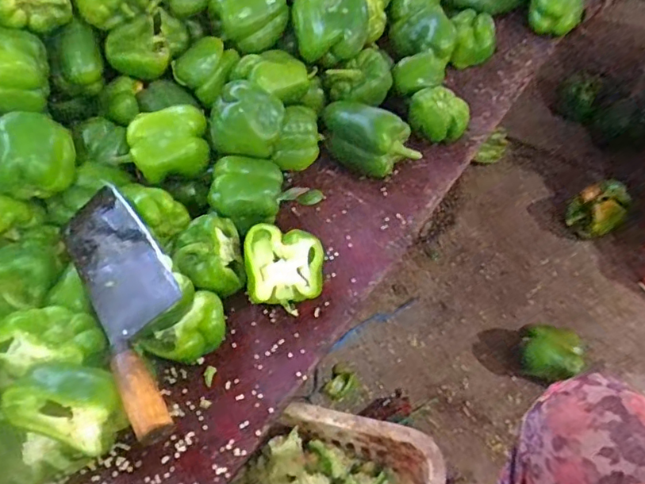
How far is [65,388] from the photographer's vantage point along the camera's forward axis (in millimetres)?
484

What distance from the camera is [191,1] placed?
0.715m

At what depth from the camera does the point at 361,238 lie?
26.91 inches

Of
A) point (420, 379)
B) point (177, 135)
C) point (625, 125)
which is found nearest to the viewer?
point (177, 135)

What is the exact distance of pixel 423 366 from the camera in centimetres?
90.6

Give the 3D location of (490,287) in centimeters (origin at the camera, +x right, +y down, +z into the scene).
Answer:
(31.5, 8.5, 100.4)

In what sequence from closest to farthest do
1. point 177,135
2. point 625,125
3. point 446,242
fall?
1. point 177,135
2. point 446,242
3. point 625,125

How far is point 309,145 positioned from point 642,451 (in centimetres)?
52.9

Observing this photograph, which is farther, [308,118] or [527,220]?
[527,220]

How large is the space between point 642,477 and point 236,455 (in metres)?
0.342

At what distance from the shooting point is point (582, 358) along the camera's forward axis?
2.675 ft

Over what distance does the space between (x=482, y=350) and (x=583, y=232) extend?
34.5 centimetres

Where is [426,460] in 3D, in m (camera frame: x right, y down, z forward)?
(0.101, 0.212, 0.520)

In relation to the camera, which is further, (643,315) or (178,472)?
(643,315)

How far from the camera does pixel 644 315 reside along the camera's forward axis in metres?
0.916

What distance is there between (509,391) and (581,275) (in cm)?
28.8

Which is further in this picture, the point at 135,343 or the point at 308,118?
the point at 308,118

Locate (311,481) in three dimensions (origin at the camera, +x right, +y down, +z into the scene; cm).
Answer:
(-1.2, 24.9, 55.8)

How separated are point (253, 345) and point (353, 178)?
285mm

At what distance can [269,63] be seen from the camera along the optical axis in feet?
2.298

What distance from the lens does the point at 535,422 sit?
1.259 feet

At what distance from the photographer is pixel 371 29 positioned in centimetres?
80.5

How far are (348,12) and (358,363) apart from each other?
546 mm
